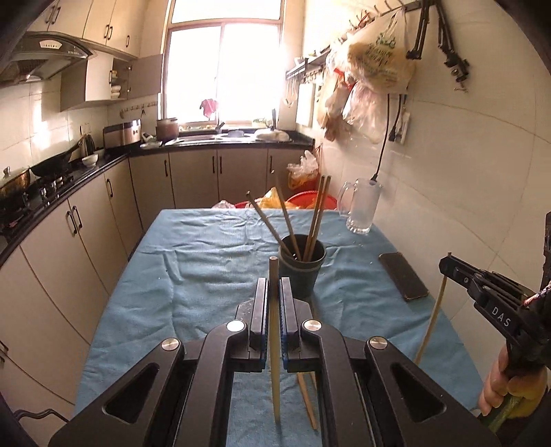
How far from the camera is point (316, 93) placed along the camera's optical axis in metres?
1.305

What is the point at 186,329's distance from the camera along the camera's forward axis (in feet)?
0.999

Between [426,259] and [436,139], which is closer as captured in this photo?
[436,139]

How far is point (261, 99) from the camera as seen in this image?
182.6 centimetres

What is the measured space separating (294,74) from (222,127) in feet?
2.717

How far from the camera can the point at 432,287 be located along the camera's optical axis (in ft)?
1.678

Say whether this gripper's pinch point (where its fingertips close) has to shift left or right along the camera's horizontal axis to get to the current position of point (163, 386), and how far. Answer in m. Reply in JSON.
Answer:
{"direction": "left", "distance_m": 0.032}

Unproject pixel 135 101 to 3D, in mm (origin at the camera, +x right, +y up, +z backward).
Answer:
(-1368, 1261, -1469)

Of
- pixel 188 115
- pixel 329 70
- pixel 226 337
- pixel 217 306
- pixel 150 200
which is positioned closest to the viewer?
pixel 226 337

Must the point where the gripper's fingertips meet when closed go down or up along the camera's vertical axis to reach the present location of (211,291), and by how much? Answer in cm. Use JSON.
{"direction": "down", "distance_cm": 8.6}

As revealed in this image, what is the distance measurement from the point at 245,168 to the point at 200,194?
406 millimetres

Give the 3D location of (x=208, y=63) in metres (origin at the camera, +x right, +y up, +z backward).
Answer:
(-0.648, 1.629, -1.531)

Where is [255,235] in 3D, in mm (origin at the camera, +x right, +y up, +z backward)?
(-51, -15, -565)

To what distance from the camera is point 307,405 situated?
21.2cm

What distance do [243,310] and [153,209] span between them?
1.800m

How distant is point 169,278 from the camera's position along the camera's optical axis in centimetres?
39.9

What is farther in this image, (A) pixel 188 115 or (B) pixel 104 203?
(A) pixel 188 115

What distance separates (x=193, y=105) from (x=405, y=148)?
1.961 meters

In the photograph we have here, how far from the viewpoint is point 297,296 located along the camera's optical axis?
382mm

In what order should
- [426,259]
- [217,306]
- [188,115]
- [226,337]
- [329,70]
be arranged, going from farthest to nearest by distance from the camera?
1. [188,115]
2. [329,70]
3. [426,259]
4. [217,306]
5. [226,337]

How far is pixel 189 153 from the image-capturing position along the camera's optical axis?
139.4 centimetres

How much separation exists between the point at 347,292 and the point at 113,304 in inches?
18.85

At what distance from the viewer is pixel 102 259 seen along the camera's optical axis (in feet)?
3.254

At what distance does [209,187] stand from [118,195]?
2.349 feet

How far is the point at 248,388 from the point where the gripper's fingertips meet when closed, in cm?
21.8

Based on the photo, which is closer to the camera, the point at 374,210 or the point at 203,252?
the point at 203,252

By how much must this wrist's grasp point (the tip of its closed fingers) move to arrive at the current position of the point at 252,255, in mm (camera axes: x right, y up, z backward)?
(-51, -26, -361)
